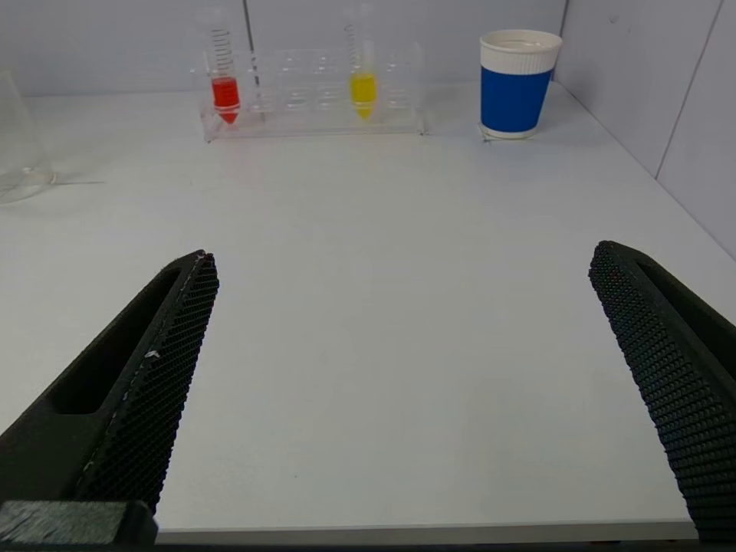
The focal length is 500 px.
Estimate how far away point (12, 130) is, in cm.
42.7
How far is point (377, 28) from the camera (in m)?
0.633
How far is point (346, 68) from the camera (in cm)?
66.1
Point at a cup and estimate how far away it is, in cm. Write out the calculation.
Position in the image: (520, 52)
Edges: (481, 84), (547, 84)
Span in the image = 547 − 481 = 66 px
Actual span ≈ 6.3 cm
Depth = focal length × actual span / span in the image = 500 × 6.3 / 66 = 47.7 cm
